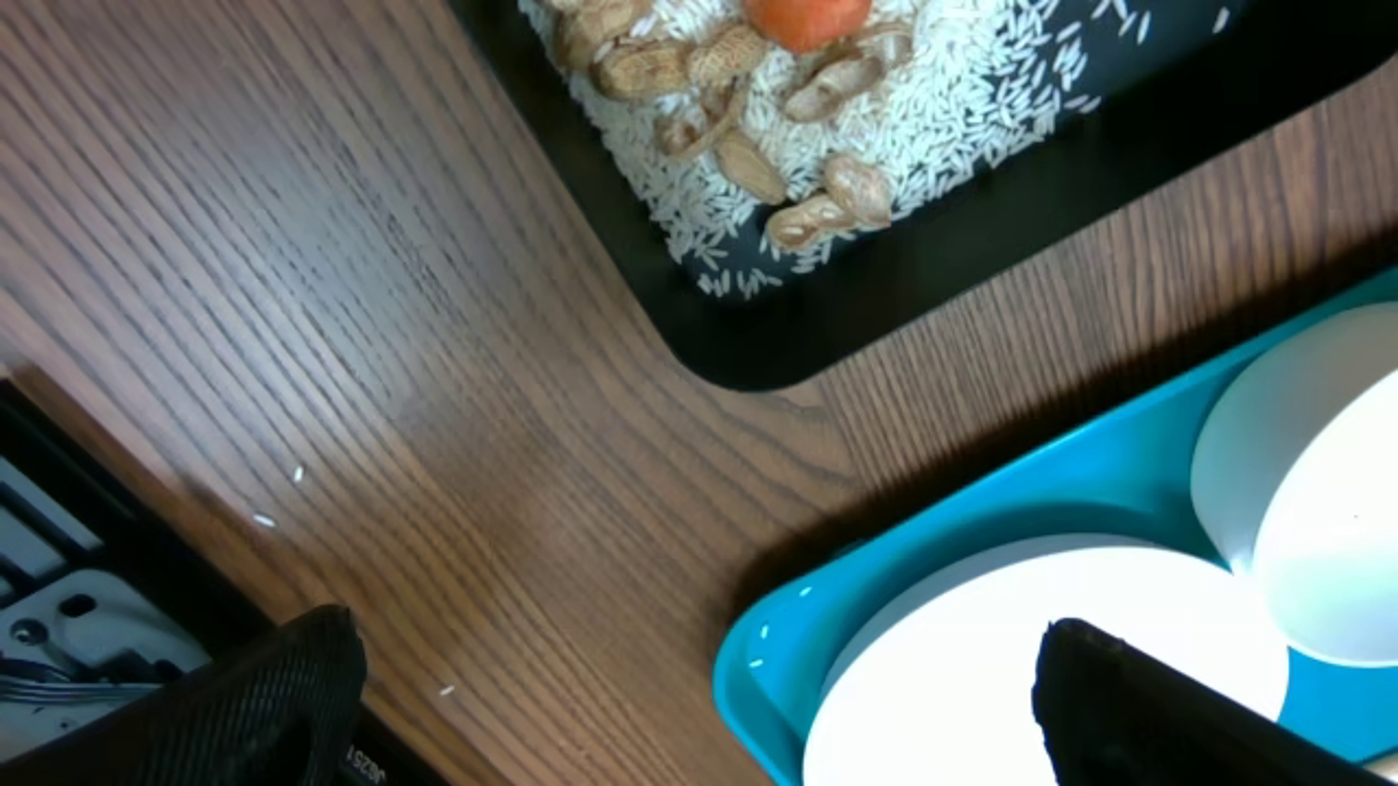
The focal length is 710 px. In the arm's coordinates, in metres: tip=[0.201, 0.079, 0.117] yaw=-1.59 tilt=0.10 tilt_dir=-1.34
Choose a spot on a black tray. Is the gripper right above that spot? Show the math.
Black tray: at (1206, 88)
Where the gripper would land: (659, 333)
Gap right in the picture ≈ 0.136 m
Gap up in the picture ≈ 0.069 m
Picture right, in the arm's axes = (cos(yaw), sin(yaw)) = (cos(-1.59), sin(-1.59)) = (-0.019, -1.000)
Picture up, in the arm's axes = (-sin(yaw), cos(yaw)) = (1.000, -0.019)
Move = gap right · picture right + gap up · picture up = 0.136 · (-0.019, -1.000) + 0.069 · (1.000, -0.019) = (0.066, -0.137) m
Target = tip + move = (0.201, 0.079) + (0.066, -0.137) = (0.267, -0.058) m
Distance to move = √(0.066² + (-0.137)²) = 0.152 m
Lined up (within 0.02 m)? 0.152 ≥ 0.02, so no
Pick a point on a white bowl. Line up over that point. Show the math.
White bowl: at (1294, 479)
Where the gripper would land: (659, 333)
Gap right in the picture ≈ 0.174 m
Gap up in the picture ≈ -0.030 m
Picture right, in the arm's axes = (cos(yaw), sin(yaw)) = (cos(-1.59), sin(-1.59)) = (-0.019, -1.000)
Picture up, in the arm's axes = (-sin(yaw), cos(yaw)) = (1.000, -0.019)
Move = gap right · picture right + gap up · picture up = 0.174 · (-0.019, -1.000) + (-0.030) · (1.000, -0.019) = (-0.033, -0.173) m
Target = tip + move = (0.201, 0.079) + (-0.033, -0.173) = (0.168, -0.094) m
Distance to move = √((-0.033)² + (-0.173)²) = 0.176 m
Lined up already (within 0.02 m)? 0.176 ≥ 0.02, so no
